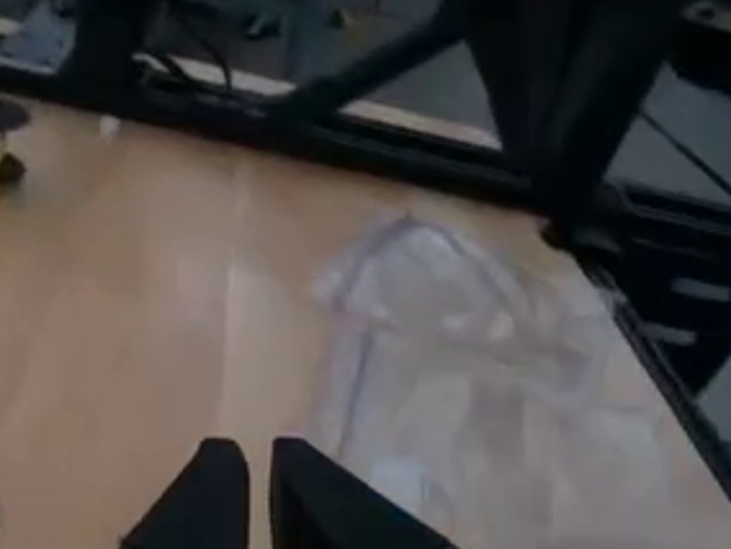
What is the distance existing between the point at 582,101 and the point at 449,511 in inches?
6.62

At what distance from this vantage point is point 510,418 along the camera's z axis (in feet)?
1.40

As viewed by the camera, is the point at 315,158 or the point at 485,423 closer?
the point at 485,423

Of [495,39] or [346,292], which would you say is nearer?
[495,39]

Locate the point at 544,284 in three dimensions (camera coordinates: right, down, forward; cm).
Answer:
(11.2, 0.8, 57.5)

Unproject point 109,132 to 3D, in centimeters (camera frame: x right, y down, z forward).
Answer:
(-18.2, -10.2, 58.2)

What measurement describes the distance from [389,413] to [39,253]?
7.77 inches

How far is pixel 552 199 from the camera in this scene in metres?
0.69

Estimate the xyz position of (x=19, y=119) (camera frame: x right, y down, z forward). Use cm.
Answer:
(-19.8, -9.0, 45.8)

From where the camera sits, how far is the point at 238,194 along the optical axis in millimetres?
557

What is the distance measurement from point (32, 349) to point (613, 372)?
0.32 meters

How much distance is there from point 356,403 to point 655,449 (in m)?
0.16

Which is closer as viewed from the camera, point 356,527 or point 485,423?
point 356,527

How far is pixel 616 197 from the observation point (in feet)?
2.30

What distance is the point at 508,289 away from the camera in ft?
1.80

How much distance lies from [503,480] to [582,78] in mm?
180

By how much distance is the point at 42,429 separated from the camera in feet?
1.02

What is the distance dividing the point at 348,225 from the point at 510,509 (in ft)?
0.83

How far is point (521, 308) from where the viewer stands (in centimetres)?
53.1

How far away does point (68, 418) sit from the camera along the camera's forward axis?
319mm

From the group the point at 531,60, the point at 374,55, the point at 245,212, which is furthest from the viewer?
the point at 374,55

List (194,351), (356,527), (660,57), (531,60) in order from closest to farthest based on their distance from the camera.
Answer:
(356,527), (531,60), (660,57), (194,351)

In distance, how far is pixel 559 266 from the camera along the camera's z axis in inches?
24.18
